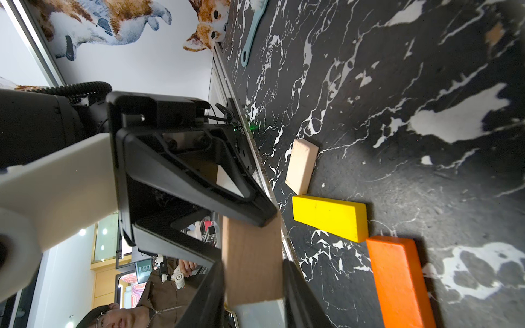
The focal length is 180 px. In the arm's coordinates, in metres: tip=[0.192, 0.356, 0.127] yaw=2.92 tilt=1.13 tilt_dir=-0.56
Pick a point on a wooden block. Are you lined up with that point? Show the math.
Wooden block: at (251, 241)
Where the gripper would land if it went straight down: (389, 224)
Error right in the picture ≈ 0.002 m
Error up in the picture ≈ 0.018 m (measured in the arm's xy plane; from this camera angle, the point appears below the landing spot)
Picture right, in the arm's axes = (cos(yaw), sin(yaw)) = (cos(2.92), sin(2.92)) = (-0.976, 0.220)
Picture up, in the arm's axes = (-sin(yaw), cos(yaw)) = (-0.220, -0.976)
Move = error right * picture right + error up * picture up = 0.002 * (-0.976, 0.220) + 0.018 * (-0.220, -0.976) = (-0.006, -0.017) m
New position = tip + move = (0.192, 0.356) + (-0.006, -0.017) = (0.186, 0.339) m
Distance to move = sqrt((-0.006)^2 + (-0.017)^2) = 0.018 m
Lined up (within 0.02 m)? 0.018 < 0.02, so yes
